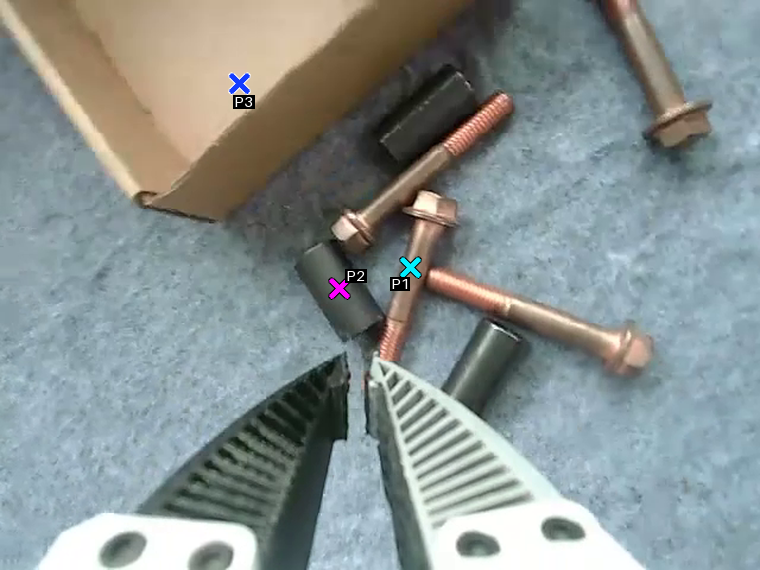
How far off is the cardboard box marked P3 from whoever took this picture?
20.8 cm
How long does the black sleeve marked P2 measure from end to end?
3.5 cm
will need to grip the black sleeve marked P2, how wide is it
1.8 cm
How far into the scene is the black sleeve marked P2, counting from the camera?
18.5 cm
